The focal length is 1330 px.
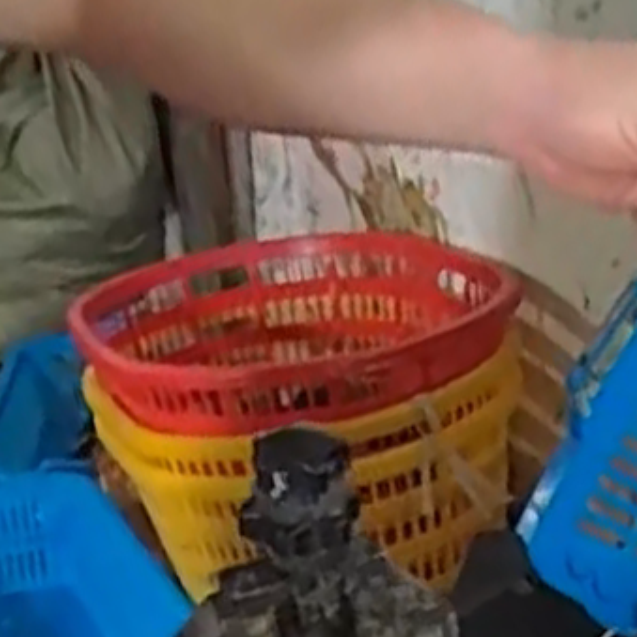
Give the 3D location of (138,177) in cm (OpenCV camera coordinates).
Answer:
(-33.9, -26.2, 257.8)

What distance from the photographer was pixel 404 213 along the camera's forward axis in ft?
5.93

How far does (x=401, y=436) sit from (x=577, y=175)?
79.7 centimetres

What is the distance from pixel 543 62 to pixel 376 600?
0.23 metres

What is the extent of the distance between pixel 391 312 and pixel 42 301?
1.28 metres

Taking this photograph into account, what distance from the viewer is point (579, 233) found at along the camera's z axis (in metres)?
1.54

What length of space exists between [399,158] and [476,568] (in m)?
0.88

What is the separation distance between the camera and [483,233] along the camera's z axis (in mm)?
1645

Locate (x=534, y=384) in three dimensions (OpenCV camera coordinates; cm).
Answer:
(24.1, 7.4, 148.2)

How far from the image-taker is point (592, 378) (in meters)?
0.91

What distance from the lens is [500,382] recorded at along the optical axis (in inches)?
55.32

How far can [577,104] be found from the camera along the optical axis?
0.52 meters

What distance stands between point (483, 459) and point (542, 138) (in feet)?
3.04

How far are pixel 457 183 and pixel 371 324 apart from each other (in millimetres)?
251

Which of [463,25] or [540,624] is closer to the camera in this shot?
[463,25]

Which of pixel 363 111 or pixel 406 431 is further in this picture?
pixel 406 431

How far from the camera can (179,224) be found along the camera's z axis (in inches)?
100.82

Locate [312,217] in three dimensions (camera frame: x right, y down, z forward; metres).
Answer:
(-0.007, -0.135, 1.830)

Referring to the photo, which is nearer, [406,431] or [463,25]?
[463,25]

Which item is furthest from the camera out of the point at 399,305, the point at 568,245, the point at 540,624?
the point at 399,305

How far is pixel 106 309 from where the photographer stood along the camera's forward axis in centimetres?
188.3

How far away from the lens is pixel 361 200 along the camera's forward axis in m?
1.84

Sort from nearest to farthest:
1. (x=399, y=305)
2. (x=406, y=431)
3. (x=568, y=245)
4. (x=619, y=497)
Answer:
1. (x=619, y=497)
2. (x=406, y=431)
3. (x=568, y=245)
4. (x=399, y=305)
